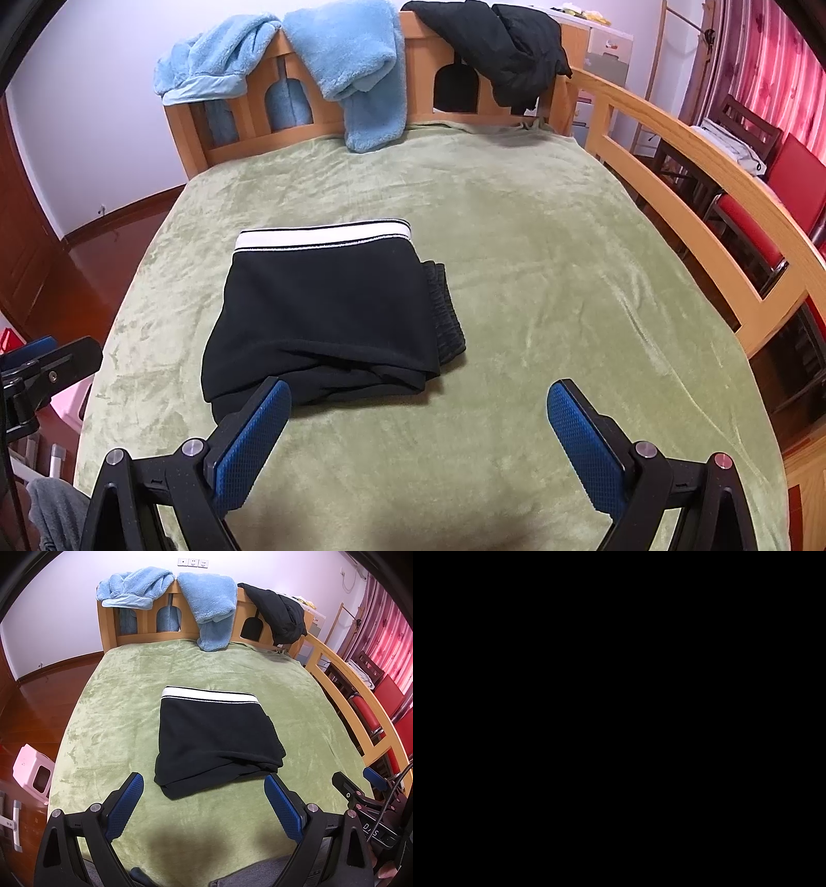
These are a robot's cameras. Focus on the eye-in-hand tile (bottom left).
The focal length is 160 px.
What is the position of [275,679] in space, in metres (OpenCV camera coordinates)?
(0.360, -0.253, 0.719)

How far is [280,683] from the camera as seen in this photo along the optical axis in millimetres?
700

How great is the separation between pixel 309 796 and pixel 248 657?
0.771 m

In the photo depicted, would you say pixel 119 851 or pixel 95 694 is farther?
pixel 95 694

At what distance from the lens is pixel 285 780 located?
1.316 feet

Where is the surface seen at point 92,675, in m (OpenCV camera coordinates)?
(-0.527, -0.255, 0.575)

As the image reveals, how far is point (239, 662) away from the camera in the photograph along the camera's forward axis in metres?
0.771

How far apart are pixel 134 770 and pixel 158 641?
0.761m

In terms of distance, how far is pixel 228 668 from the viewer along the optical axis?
71.2 centimetres

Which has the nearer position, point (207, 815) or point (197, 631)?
point (207, 815)

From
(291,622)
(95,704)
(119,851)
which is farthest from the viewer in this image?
(291,622)

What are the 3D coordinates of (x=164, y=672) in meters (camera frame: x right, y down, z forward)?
(-0.173, -0.246, 0.631)

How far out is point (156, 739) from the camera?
1.412 ft

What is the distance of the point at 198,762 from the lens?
1.111ft

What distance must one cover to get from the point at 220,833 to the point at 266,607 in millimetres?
958

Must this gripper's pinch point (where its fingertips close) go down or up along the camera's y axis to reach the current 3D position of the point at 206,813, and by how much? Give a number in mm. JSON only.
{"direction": "down", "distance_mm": 158}

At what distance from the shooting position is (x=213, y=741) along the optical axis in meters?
0.381

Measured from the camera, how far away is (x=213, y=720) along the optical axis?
41.1 centimetres

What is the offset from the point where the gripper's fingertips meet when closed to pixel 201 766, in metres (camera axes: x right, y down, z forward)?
(-0.007, 0.044, 0.205)

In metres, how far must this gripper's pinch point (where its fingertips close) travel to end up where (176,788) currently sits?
0.229

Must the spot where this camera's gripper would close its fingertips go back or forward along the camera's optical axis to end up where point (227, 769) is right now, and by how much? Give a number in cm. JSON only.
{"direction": "forward", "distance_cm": 21.7}

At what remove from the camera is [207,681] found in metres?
0.621

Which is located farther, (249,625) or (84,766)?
(249,625)

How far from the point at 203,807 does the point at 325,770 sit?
0.441 m

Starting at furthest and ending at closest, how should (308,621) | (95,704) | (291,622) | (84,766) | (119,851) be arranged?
(308,621) → (291,622) → (95,704) → (84,766) → (119,851)

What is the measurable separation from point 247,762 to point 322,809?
32.4cm

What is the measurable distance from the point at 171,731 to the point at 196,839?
26.5 cm
